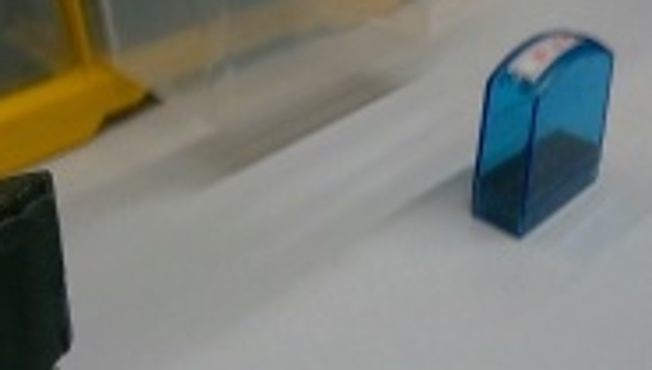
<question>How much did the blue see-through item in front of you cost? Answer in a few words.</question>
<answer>Can't tell from the photo</answer>
<question>At what distance from the camera does the surface at (315, 311) appear, in mm? Return JSON.</question>
<answer>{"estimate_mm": 232}</answer>
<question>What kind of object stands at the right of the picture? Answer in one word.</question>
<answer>Container</answer>
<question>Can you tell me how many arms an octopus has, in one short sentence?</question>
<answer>An octopus has eight arms.</answer>
<question>does the surface at (562, 220) sit further than 190 mm away from the lens
Return JSON.</question>
<answer>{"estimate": true}</answer>
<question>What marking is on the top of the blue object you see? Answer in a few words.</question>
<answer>A white label with reddish markings</answer>
<question>How far is the blue case near (540, 132) from where the picture was taken, in mm? Return JSON.</question>
<answer>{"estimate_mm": 237}</answer>
